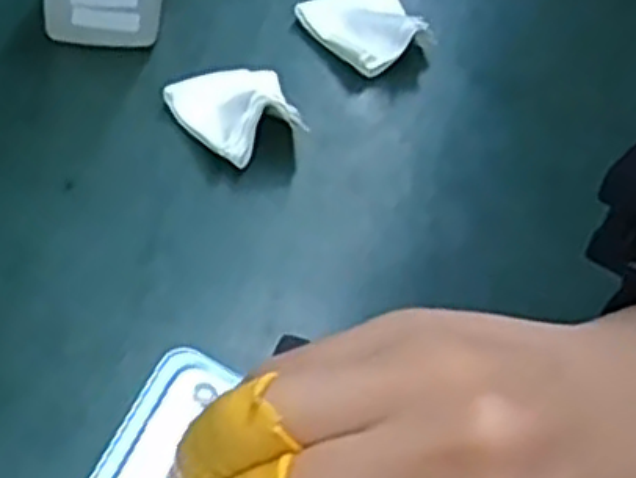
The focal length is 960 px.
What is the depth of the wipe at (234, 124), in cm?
41.2
